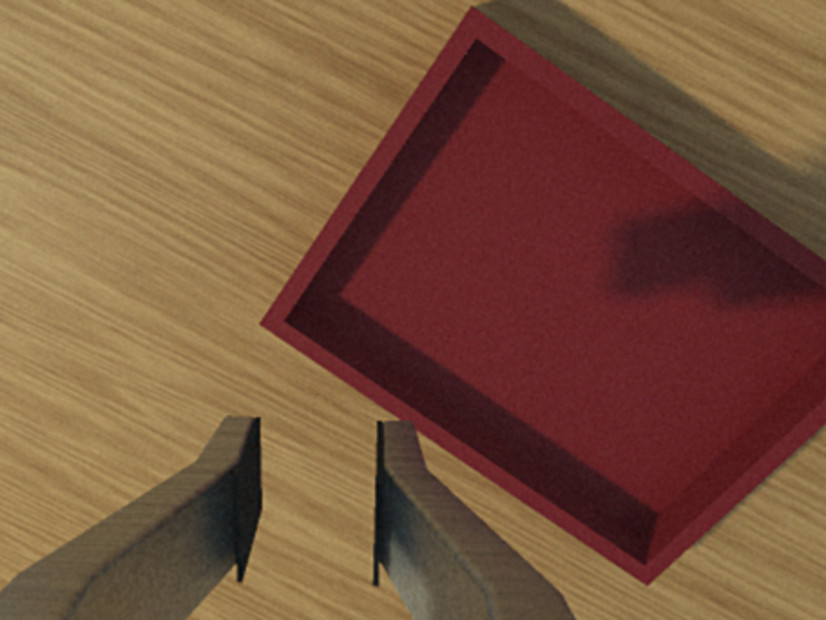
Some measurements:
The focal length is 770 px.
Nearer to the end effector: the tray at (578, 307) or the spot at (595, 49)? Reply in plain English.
My pick is the tray.

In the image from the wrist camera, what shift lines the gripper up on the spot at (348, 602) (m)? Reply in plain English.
0.001 meters to the right and 0.123 meters down, then it's aligned.

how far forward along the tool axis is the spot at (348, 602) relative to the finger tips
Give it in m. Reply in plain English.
About 0.105 meters along the axis.

